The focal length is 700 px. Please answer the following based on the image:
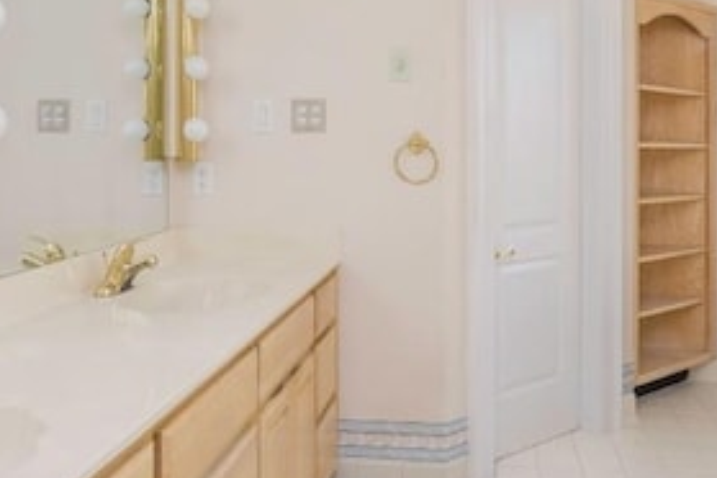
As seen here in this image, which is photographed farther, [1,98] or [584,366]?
[584,366]

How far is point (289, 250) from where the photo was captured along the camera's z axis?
238 centimetres

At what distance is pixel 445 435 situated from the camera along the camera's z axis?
7.81ft

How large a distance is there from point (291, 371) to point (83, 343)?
0.59m

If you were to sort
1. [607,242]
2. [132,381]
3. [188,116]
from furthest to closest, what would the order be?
[607,242], [188,116], [132,381]

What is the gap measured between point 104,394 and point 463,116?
1.56 meters

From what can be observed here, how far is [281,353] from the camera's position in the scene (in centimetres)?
172

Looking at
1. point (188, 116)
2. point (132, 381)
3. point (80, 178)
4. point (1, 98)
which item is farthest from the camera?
point (188, 116)

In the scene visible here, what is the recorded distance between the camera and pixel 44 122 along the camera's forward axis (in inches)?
68.9

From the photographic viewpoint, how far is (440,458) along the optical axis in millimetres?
2381

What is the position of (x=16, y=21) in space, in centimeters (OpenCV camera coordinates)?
(-77, -50, 160)

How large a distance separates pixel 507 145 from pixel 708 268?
1.42 metres

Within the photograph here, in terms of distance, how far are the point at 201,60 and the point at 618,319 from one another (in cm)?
185

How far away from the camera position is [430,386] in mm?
2364

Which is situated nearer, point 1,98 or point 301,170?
point 1,98

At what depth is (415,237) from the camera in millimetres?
2321

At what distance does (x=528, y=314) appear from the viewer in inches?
105

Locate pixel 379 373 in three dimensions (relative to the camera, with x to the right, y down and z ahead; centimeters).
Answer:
(8, 44, 239)

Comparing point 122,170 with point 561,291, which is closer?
point 122,170

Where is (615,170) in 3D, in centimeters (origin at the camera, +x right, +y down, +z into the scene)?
(102, -27, 267)

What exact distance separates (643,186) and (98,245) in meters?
2.56

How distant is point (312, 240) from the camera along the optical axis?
7.78 feet

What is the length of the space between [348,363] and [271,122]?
854 mm
